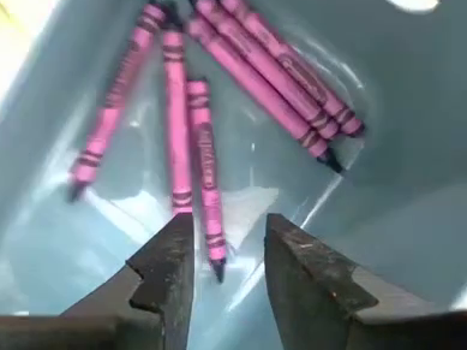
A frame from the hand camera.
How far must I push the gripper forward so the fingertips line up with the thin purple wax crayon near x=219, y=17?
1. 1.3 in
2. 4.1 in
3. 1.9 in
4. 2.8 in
4
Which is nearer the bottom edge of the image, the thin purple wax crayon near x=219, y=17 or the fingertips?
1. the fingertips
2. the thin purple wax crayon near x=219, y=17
1
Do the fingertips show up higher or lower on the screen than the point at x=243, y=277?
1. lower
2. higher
2
